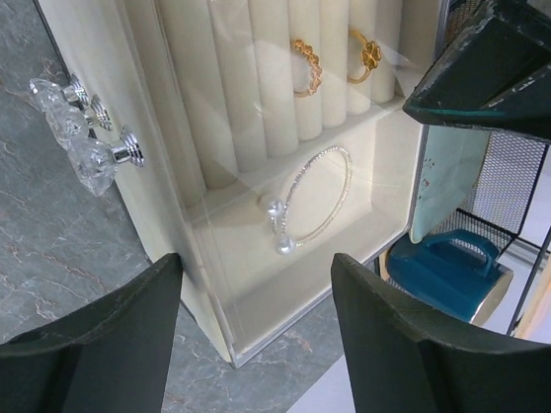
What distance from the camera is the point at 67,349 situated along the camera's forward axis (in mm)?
60

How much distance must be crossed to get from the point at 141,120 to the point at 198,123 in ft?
0.137

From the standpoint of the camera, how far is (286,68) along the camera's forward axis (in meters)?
0.167

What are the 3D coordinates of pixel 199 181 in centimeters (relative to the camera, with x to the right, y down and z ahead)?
(-2.9, -1.0, 14.9)

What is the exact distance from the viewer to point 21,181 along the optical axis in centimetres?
18.0

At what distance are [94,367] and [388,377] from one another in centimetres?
6.1

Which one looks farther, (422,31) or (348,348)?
(422,31)

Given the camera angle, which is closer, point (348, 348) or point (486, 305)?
point (348, 348)

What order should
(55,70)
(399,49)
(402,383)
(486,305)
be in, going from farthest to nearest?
(486,305) → (399,49) → (55,70) → (402,383)

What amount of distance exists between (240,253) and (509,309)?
388 mm

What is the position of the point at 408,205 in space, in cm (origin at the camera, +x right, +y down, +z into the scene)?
(7.6, -0.1, 22.5)

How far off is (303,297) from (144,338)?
0.361 ft

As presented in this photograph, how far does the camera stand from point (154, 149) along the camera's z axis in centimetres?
10.9

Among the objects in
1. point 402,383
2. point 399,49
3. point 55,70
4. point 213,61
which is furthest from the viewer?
point 399,49

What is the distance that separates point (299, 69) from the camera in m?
0.171

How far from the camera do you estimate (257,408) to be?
45.7 centimetres

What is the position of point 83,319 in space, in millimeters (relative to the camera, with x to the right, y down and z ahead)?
(-42, 25, 82)

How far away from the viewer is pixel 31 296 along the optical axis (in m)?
0.209

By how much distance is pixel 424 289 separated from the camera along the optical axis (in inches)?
16.46

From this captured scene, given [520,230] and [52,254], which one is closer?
[52,254]

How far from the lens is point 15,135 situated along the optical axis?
0.557 ft

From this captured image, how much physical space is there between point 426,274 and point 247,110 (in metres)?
0.327

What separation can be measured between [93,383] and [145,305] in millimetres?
32
